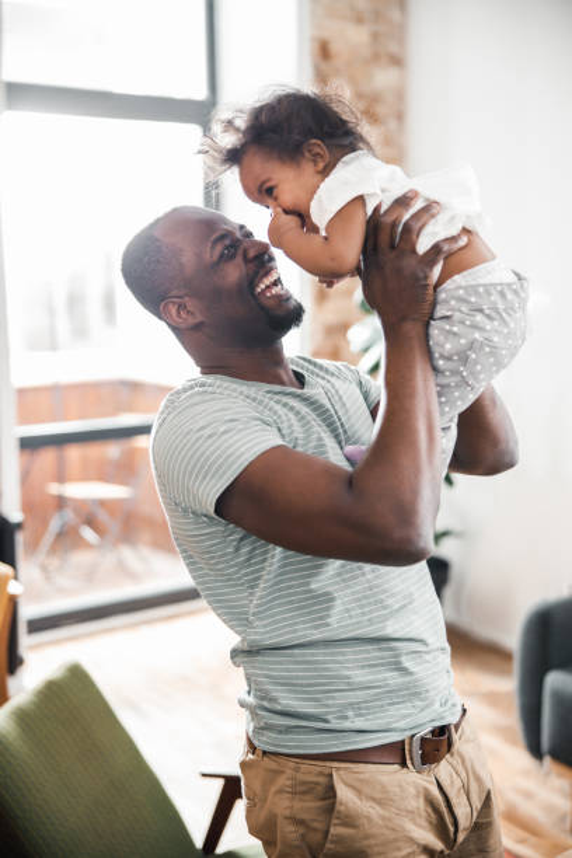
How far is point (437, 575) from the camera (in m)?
3.941
